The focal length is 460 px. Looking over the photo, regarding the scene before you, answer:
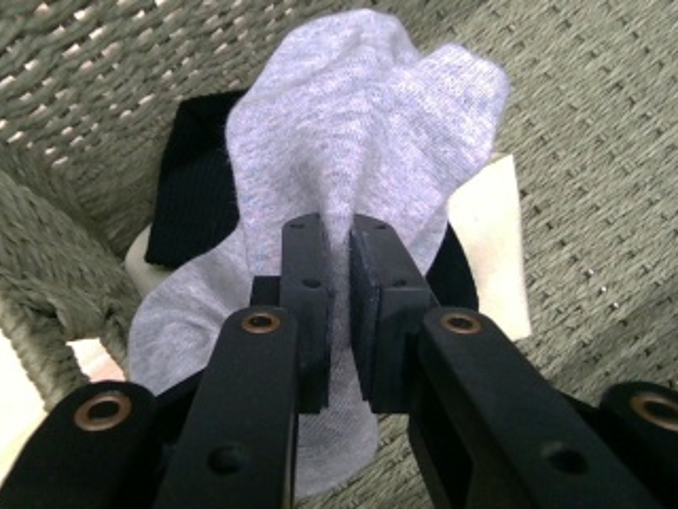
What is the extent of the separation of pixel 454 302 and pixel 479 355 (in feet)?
0.426

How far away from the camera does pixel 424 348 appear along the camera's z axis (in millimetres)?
76

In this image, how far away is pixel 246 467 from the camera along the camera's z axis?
4.9 centimetres

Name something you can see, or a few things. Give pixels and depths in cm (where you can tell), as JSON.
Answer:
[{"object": "black sock", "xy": [185, 179], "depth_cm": 19.6}, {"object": "grey sock", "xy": [363, 138]}, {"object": "white sock", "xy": [494, 225], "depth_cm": 21.1}]

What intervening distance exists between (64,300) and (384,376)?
0.325 feet

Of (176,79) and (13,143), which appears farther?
(176,79)

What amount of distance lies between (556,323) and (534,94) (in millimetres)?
115

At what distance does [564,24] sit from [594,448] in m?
0.254

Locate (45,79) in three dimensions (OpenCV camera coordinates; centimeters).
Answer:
(-10.4, -6.2, 15.3)

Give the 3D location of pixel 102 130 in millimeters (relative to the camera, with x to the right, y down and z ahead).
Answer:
(-106, -56, 196)

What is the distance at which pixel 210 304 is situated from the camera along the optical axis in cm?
15.8

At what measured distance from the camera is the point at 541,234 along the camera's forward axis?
0.231m

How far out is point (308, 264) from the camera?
92mm

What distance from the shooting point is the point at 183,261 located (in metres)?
0.192

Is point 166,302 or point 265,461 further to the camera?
point 166,302

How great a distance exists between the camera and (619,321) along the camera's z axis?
0.229 metres

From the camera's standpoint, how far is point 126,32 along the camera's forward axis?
160mm

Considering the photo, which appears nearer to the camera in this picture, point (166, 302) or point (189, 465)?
point (189, 465)
